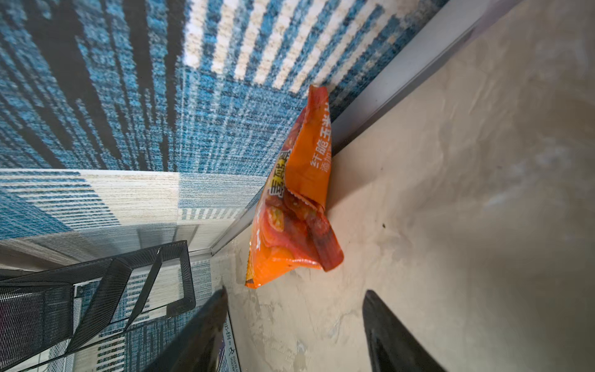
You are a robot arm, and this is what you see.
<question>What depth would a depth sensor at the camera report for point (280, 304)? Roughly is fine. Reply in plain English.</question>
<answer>Close to 25 centimeters.</answer>
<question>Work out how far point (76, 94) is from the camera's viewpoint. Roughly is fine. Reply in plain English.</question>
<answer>Looks like 13 centimeters.</answer>
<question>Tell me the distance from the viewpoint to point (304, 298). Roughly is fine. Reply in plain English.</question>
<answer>Looks like 21 centimeters.</answer>
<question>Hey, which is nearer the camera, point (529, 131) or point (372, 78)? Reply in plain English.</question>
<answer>Looks like point (529, 131).</answer>
